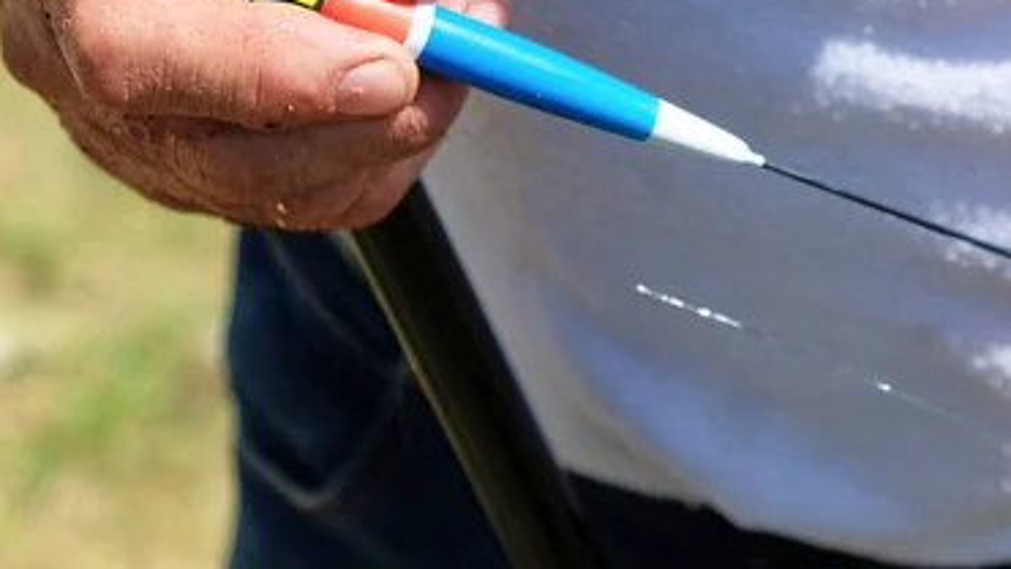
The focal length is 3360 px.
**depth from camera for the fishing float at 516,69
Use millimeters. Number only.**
682

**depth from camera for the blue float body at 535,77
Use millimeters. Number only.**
682

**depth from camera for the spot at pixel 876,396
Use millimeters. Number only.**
787

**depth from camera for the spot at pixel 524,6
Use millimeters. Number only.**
786

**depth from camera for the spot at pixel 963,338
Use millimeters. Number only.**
769

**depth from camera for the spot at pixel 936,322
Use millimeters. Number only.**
769

